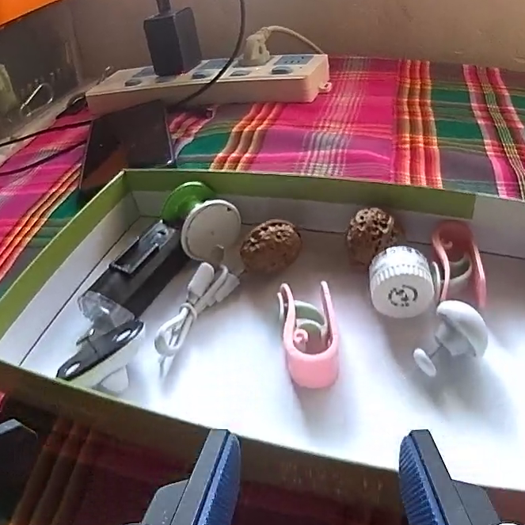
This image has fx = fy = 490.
Listing them left to right as the camera sees them, which should I name first, the flashlight or the white round cap @ 400,279?
(A) the white round cap
(B) the flashlight
B
If the flashlight were pushed sideways until it fit snugly against the white round cap @ 400,279, which way would it travel in the photo, right or left?
(A) left
(B) right
B
